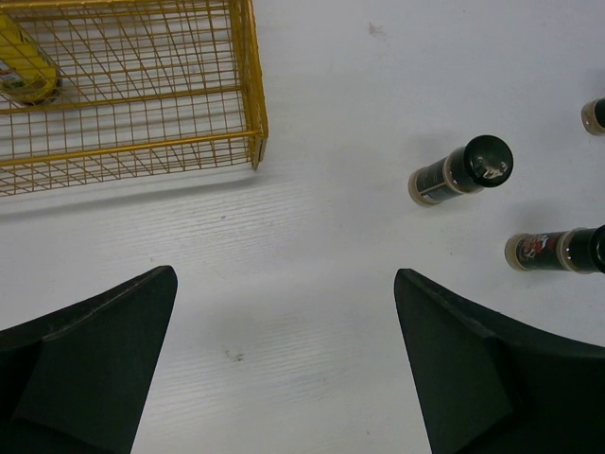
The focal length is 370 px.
[request] How far forward must the end effector still travel before its fingertips draw level with the short dark black-lidded jar near [477, 165] (m)? Round it.
[reply] That'd be 0.13 m.
[request] How far forward must the end effector still travel before its fingertips draw level with the slim yellow bottle (m)? Round it.
[reply] That'd be 0.17 m.
[request] Left/right offset of the slim yellow bottle with respect to the end effector (m)? Round it.
[reply] 0.19 m to the left, more or less.
[request] is the short dark black-lidded jar near [477, 165] left of the jaws
Yes or no?
[reply] No
